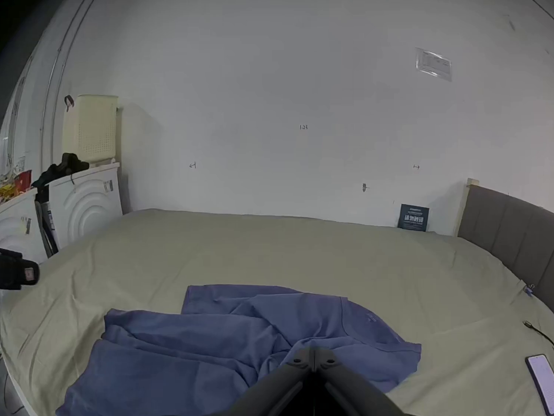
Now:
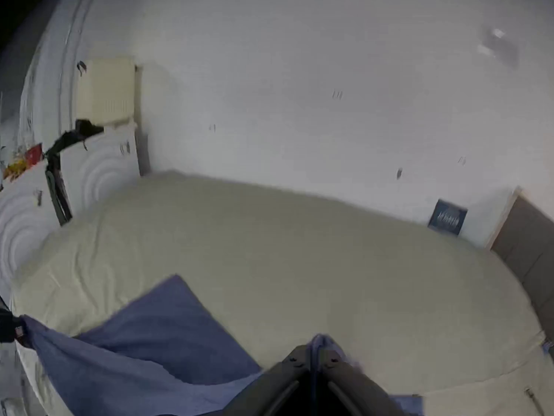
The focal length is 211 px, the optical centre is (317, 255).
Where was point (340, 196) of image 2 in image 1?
[314, 215]
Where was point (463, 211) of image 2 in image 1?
[425, 210]
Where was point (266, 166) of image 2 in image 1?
[244, 196]
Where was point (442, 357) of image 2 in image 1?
[437, 309]
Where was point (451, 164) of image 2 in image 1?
[407, 170]
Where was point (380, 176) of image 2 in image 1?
[347, 191]
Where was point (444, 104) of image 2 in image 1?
[393, 120]
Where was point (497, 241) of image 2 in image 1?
[461, 227]
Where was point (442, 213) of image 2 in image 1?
[407, 214]
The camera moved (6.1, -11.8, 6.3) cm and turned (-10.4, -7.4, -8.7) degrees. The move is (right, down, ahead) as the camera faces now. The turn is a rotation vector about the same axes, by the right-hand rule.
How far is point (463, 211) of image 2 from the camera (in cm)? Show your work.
Match in image 1: (425, 210)
Lens distortion: too large to triangulate
Depth ≈ 86.4 cm
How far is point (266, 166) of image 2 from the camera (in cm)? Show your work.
Match in image 1: (244, 196)
Lens distortion: too large to triangulate
Depth ≈ 98.0 cm
